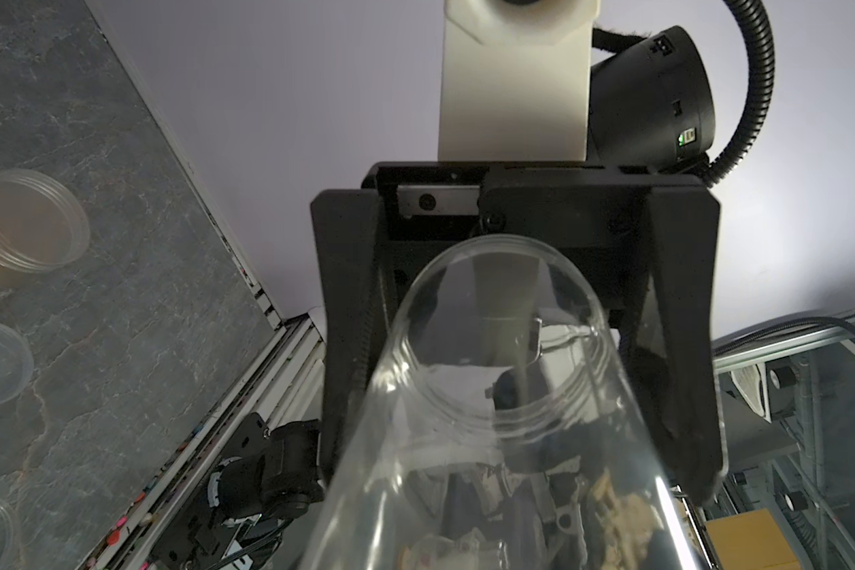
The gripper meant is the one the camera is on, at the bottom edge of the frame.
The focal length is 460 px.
From the hand's current position, the jar is to the left.
The jar lies ahead of the gripper tips, along the gripper axis, by 22.0 centimetres.
